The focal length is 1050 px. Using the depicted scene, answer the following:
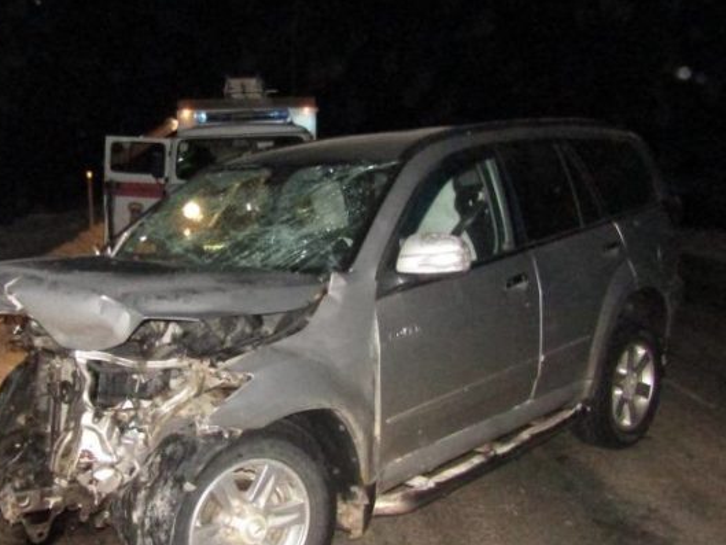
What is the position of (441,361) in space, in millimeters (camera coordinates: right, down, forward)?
(344, 398, 4751)

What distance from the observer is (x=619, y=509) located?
5442mm

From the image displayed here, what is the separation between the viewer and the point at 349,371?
4.29 metres

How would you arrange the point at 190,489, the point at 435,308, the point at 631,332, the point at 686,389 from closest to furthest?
the point at 190,489, the point at 435,308, the point at 631,332, the point at 686,389

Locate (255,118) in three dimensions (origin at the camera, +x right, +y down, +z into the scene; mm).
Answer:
(-1593, -2282, 15621)

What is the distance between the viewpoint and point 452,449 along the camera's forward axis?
4944 millimetres

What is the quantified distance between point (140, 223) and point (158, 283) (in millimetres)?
1577

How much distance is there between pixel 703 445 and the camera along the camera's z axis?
6.64m

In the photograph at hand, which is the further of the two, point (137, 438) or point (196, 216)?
point (196, 216)

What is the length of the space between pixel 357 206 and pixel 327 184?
34 centimetres

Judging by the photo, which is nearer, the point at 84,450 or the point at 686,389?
the point at 84,450

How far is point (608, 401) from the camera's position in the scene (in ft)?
20.1

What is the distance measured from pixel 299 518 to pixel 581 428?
8.53ft

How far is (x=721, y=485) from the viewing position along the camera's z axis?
5.89 m

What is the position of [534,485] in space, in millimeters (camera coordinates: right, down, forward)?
(922, 1154, 5813)

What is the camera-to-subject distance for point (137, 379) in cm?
420

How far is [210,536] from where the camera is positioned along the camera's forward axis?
3.97 metres

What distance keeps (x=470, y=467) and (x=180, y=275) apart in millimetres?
1635

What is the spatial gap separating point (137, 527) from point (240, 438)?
51 cm

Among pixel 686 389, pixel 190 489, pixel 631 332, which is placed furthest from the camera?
pixel 686 389

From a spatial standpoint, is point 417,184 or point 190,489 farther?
point 417,184

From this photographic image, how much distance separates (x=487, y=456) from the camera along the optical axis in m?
5.11

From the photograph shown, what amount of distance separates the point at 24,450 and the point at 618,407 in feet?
11.5
